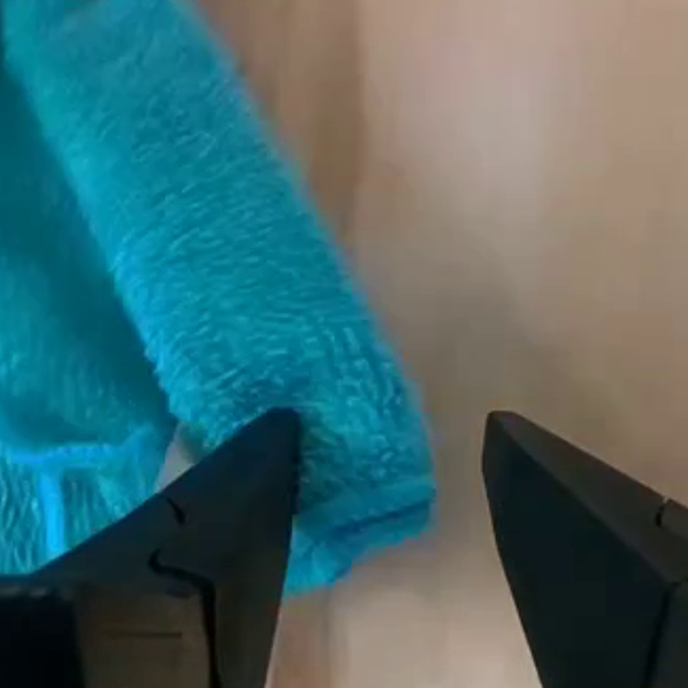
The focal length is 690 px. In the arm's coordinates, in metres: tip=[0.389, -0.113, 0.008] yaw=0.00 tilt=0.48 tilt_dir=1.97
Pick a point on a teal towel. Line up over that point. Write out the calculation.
Teal towel: at (3, 274)
Spot straight below the gripper: (403, 445)
Gap right in the image: about -0.074 m
Gap up in the image: about 0.031 m
Image right, in the arm's axes = (cos(yaw), sin(yaw)) = (cos(0.00), sin(0.00)) = (1.000, 0.000)
Image up, in the arm's axes = (-sin(yaw), cos(yaw)) = (0.000, 1.000)
Move = gap right * image right + gap up * image up = -0.074 * (1.000, 0.000) + 0.031 * (0.000, 1.000) = (-0.074, 0.031) m
New position = tip + move = (0.389, -0.113) + (-0.074, 0.031) = (0.315, -0.082) m
Distance to move = sqrt((-0.074)^2 + 0.031^2) = 0.080 m
Lined up before the move (within 0.02 m)? 0.080 >= 0.02, so no
